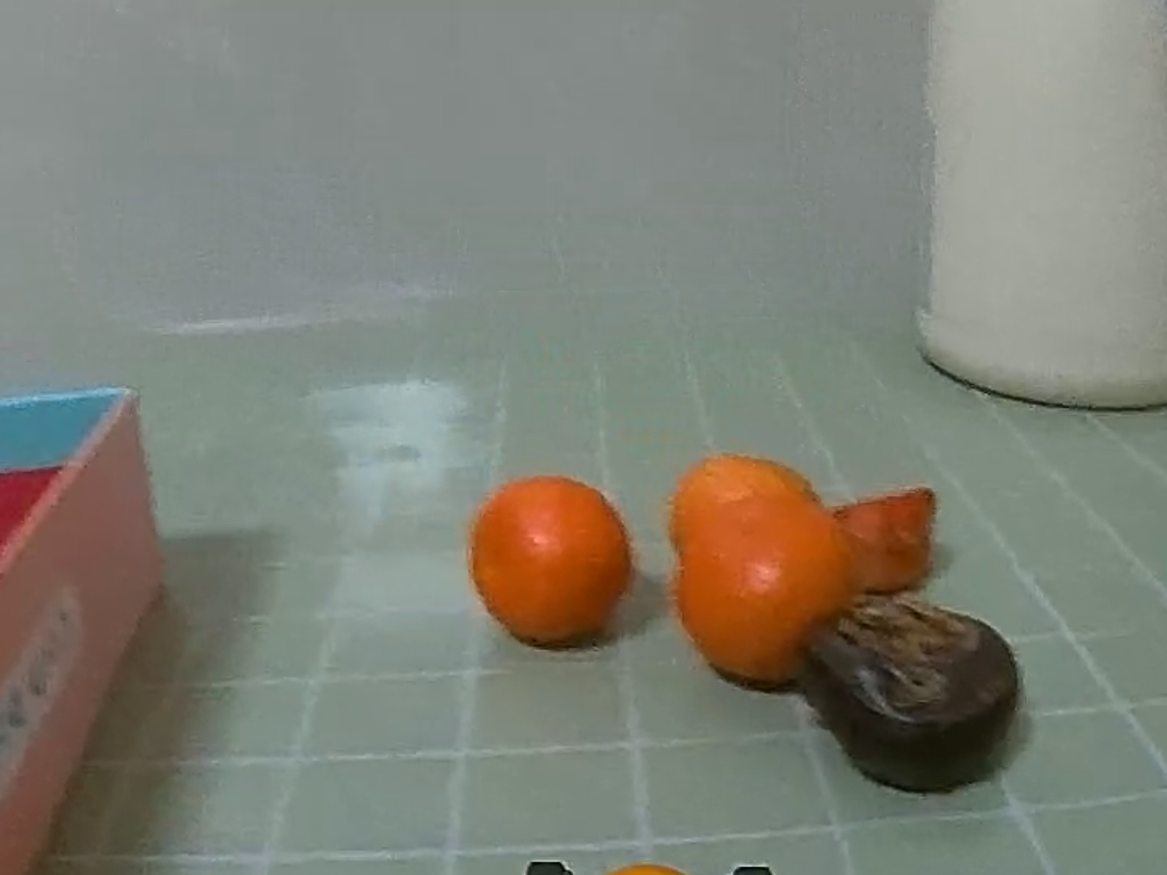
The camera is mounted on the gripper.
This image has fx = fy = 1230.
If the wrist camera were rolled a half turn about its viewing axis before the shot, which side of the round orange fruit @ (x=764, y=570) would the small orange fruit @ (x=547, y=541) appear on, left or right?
right
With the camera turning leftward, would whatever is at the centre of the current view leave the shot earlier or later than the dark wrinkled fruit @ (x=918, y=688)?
later
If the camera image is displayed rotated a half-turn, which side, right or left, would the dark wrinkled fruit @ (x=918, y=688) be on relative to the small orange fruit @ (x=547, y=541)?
left
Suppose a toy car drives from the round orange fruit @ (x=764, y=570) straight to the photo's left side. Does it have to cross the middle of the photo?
yes
